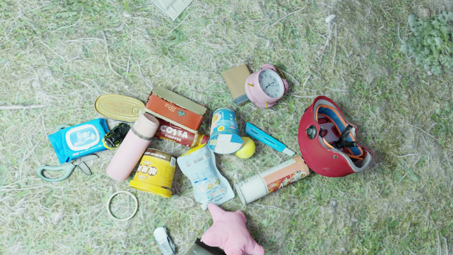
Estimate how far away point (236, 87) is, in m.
0.994
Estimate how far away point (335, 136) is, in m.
0.879
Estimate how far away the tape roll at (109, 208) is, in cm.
93.8
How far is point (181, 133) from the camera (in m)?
0.929
